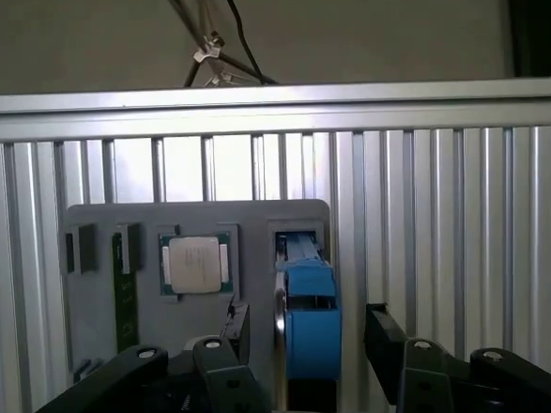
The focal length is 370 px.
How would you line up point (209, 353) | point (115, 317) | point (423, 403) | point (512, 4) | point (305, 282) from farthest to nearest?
point (512, 4)
point (115, 317)
point (305, 282)
point (209, 353)
point (423, 403)

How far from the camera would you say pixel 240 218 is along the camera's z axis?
0.277 meters

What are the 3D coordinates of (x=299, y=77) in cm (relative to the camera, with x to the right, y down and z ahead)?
(7.0, -36.8, 105.7)

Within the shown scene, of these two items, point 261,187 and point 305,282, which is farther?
point 261,187

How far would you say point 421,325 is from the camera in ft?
0.969

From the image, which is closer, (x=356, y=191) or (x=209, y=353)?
(x=209, y=353)

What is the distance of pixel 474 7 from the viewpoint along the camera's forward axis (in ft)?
3.502

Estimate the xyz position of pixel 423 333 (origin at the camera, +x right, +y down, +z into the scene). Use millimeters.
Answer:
(119, 102, 295)

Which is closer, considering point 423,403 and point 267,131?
point 423,403

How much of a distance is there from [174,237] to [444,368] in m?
0.213

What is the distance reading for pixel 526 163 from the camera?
0.296 meters

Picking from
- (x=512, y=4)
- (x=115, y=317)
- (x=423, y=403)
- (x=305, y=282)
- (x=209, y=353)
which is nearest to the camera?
(x=423, y=403)

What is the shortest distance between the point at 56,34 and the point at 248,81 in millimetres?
588

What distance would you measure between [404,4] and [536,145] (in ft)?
3.134

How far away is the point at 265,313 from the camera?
0.925 ft

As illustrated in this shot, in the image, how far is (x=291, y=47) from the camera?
3.483ft

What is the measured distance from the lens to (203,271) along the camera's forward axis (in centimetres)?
27.2

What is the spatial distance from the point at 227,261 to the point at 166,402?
173 mm

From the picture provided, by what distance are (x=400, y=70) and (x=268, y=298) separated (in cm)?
97.1

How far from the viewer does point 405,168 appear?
30.0 cm

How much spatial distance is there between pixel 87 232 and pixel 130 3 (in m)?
1.038

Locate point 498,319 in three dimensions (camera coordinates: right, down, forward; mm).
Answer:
(180, 91, 296)

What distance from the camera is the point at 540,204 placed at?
296mm
